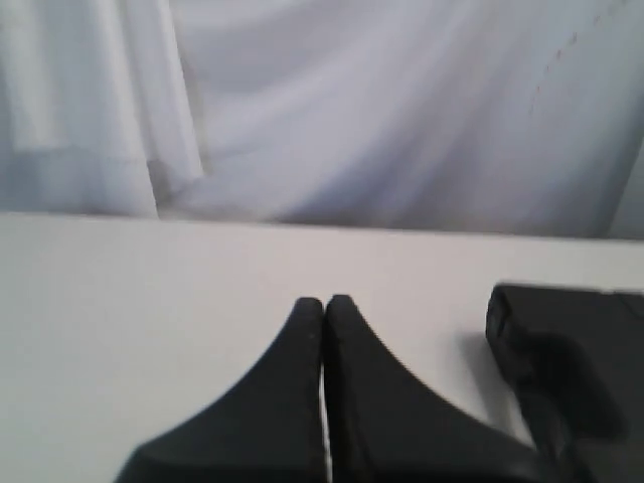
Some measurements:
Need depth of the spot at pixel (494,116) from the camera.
approx. 81.7 centimeters

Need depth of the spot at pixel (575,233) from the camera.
approx. 89.9 centimeters

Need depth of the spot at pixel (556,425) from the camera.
approx. 34.0 centimeters

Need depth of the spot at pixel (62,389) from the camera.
approx. 41.9 centimeters

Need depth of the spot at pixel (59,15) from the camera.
approx. 71.3 centimeters

